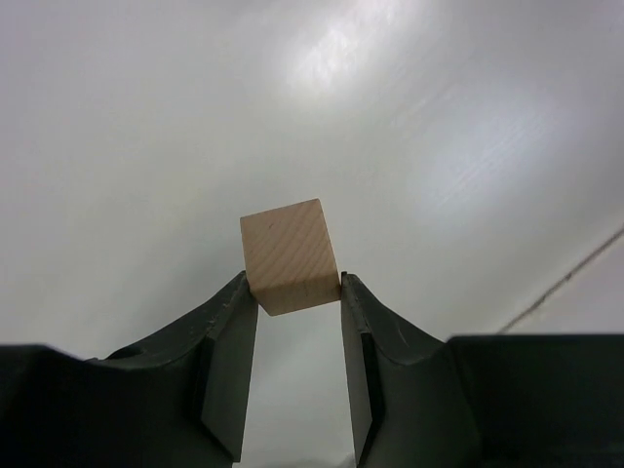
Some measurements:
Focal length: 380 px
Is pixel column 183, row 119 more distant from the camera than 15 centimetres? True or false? true
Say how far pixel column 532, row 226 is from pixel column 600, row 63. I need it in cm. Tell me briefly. Estimated: 12.6 centimetres.
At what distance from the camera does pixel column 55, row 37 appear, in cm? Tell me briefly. It's roughly 24.3 centimetres from the lens.
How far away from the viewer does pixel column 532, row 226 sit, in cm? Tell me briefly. The camera is 30.4 centimetres from pixel column 532, row 226.
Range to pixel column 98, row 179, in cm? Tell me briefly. Its depth is about 26.7 centimetres.
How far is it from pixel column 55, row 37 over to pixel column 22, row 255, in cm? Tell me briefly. My estimate is 15.3 centimetres.
